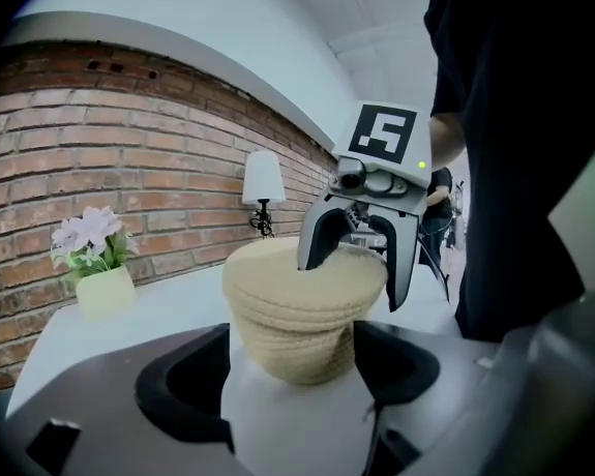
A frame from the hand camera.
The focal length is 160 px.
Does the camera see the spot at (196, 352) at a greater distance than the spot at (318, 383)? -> nope
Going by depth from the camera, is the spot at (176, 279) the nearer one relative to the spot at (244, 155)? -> yep
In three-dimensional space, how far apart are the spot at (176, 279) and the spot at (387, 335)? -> about 0.480 m
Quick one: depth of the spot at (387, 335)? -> about 0.070 m
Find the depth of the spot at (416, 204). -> about 0.127 m
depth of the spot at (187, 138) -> about 0.381 m
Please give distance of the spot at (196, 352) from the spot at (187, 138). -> about 0.572 m
